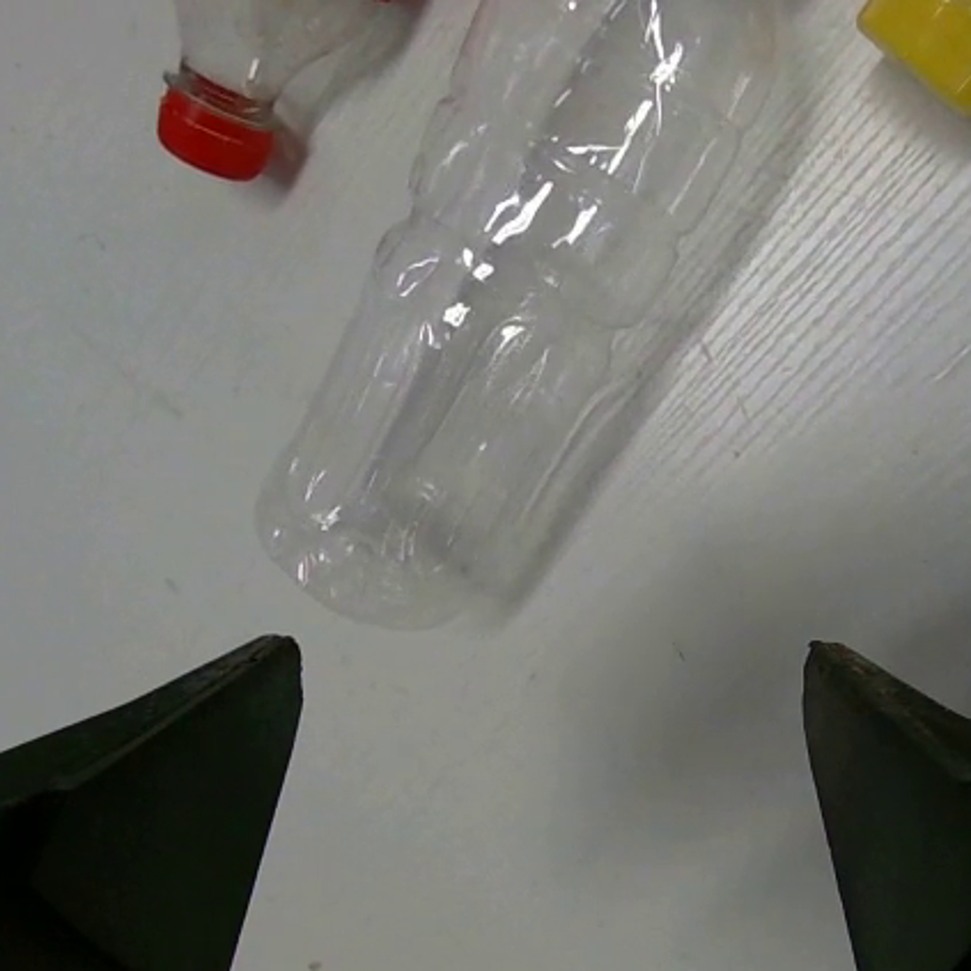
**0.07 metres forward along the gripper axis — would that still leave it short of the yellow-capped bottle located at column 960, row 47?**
yes

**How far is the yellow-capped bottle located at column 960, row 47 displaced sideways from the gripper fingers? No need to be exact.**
From here, 8 centimetres to the right.

